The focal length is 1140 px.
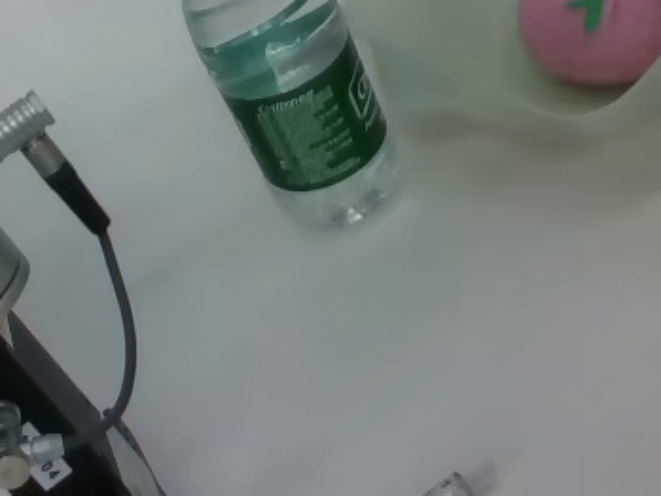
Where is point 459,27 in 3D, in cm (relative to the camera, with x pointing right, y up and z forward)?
(6.2, 10.6, 55.2)

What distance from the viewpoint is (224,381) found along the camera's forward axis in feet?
1.531

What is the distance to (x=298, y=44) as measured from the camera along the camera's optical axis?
0.439 m

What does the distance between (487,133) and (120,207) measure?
186 millimetres

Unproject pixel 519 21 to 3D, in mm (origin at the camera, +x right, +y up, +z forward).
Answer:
(82, 99, 504)

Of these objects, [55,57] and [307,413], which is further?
[55,57]

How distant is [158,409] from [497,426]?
0.141 meters

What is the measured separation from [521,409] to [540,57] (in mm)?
164

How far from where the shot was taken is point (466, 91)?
1.654ft

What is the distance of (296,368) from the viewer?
0.459 metres

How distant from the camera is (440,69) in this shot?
0.519 m

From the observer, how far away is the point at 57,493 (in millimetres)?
316

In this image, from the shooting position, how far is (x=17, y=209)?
23.61 inches

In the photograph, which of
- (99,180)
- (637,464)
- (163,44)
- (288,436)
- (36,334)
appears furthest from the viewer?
(163,44)

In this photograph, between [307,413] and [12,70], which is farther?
[12,70]

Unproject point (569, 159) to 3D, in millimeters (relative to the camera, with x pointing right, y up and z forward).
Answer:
(99, 37, 488)

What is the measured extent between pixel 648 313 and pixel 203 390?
0.173 m

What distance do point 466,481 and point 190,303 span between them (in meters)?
0.159

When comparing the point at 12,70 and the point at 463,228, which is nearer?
the point at 463,228

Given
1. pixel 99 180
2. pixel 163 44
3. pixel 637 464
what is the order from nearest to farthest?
pixel 637 464, pixel 99 180, pixel 163 44

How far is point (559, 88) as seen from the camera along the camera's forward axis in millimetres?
513

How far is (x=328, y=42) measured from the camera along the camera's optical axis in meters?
0.446

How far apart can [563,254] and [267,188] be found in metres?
0.131
